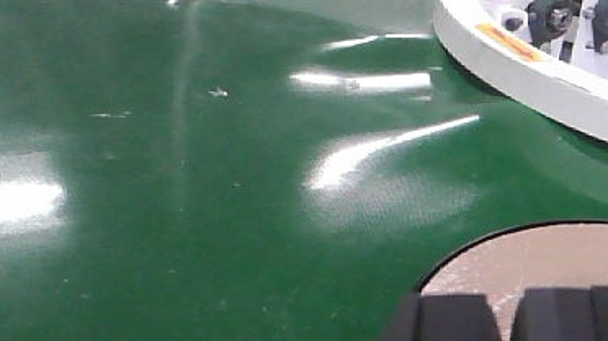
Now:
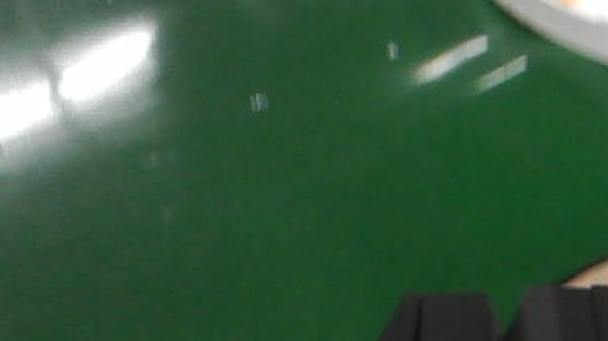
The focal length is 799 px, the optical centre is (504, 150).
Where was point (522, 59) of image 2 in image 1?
[474, 107]
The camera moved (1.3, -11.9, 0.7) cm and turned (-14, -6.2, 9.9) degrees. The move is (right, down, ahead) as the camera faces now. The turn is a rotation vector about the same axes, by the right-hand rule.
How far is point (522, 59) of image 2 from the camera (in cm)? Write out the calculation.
Match in image 1: (474, 107)
Lens distortion: small
Without the rotation = (474, 107) rotated by (14, 6.2, -9.9) degrees = (536, -96)
Disparity in y = -96 - 59 = -155 px
Pixels from centre = -96 - 150 = -246 px
Depth = (focal length * move down - pixels from centre * move ahead) / disparity = (799 * (-11.9) - (-246) * 0.7) / (-155) = (-9508.1 - (-172.2)) / (-155) = -9335.9 / (-155) = 60.2 cm
